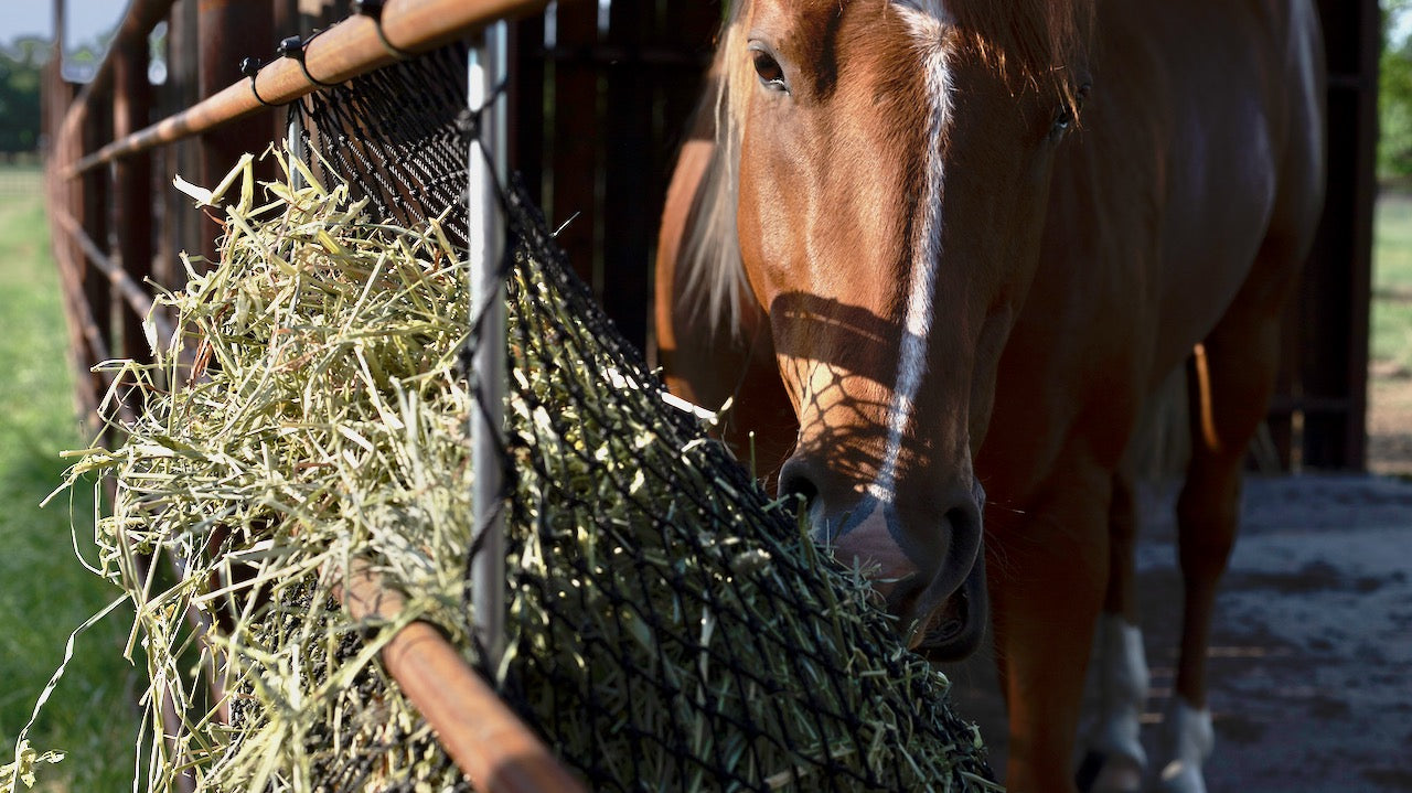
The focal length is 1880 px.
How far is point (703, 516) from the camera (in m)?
1.628
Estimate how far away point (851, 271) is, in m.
2.203
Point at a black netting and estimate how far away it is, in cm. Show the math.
Location: (645, 534)
Edges: (346, 87), (821, 788)
Span in the image = sqrt((821 - 346)^2 + (788 - 87)^2) = 847 px
Physical span ≈ 71.0 cm
Distance from the camera = focal length * physical span / span in the image = 1880 * 71.0 / 847 = 157.6 cm
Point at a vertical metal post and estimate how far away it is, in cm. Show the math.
Location: (490, 333)
Edges: (490, 29), (490, 666)
Span in the image = 666 - 29 = 637 px
Physical span ≈ 47.9 cm
Distance from the camera = focal length * physical span / span in the image = 1880 * 47.9 / 637 = 141.4 cm
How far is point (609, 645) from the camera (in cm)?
147.5
